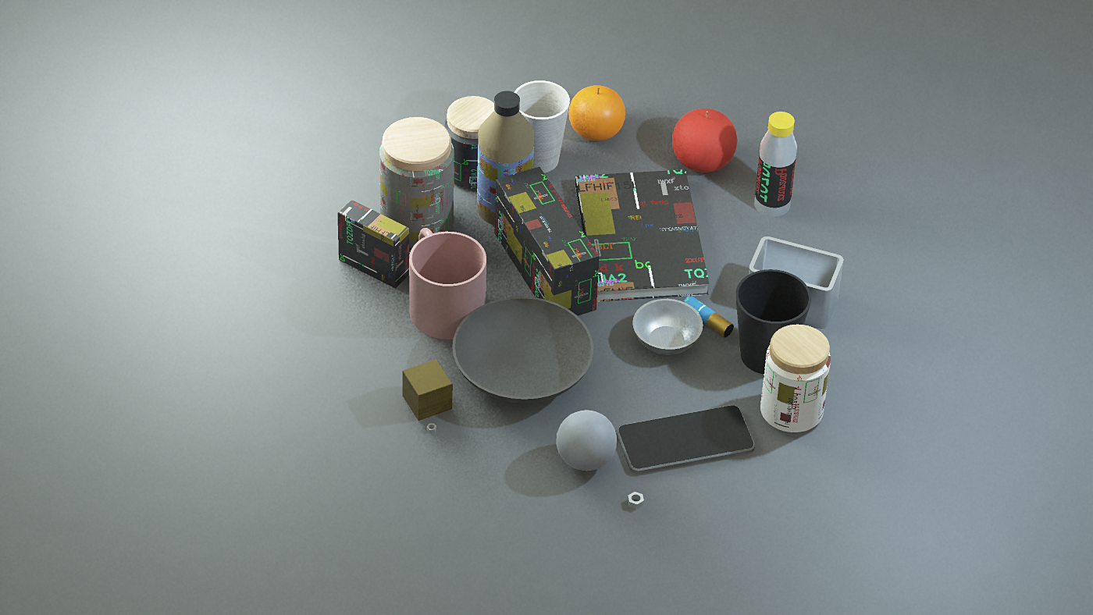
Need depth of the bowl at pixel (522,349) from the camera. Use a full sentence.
In this image, the depth of the bowl at pixel (522,349) is roughly 3.57 m.
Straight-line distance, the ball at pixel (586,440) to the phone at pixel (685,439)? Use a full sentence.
The vector from the ball at pixel (586,440) to the phone at pixel (685,439) has a length of 0.13 m.
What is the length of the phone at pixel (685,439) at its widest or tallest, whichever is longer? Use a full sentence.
The estimate for the length of the phone at pixel (685,439) is 0.14 m.
